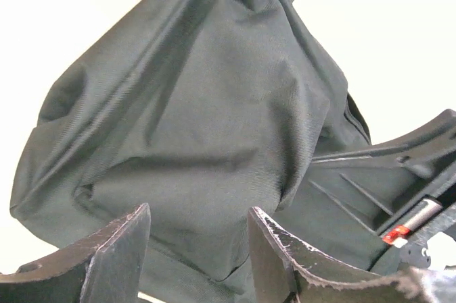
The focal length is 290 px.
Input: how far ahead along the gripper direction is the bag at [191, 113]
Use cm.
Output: 10.6cm more.
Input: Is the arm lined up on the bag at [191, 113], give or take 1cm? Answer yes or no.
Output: No.
